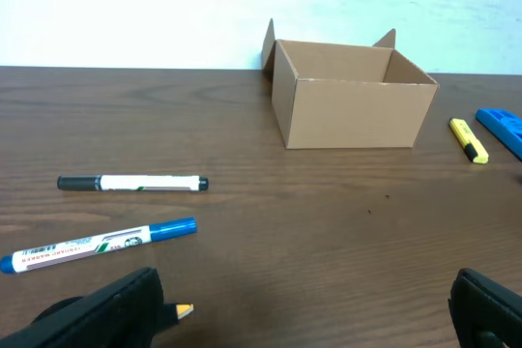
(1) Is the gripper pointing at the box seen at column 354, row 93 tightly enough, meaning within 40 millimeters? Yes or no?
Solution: no
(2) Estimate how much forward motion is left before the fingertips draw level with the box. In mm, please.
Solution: 311 millimeters
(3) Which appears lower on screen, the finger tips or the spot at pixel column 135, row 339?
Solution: the spot at pixel column 135, row 339
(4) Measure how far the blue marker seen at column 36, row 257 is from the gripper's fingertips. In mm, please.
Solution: 250 millimeters
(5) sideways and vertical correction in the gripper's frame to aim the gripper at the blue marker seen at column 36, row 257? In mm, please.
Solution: left by 204 millimeters and down by 89 millimeters
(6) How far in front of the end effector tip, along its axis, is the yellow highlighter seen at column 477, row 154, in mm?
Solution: 347 millimeters
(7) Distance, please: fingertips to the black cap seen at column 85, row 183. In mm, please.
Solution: 299 millimeters
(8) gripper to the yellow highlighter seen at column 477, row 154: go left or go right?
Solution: right
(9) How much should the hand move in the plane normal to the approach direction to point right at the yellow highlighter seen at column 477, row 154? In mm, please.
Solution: right by 249 millimeters and down by 100 millimeters
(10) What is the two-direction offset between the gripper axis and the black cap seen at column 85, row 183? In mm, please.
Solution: left by 214 millimeters and down by 70 millimeters
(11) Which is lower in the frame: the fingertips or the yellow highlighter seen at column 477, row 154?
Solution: the fingertips
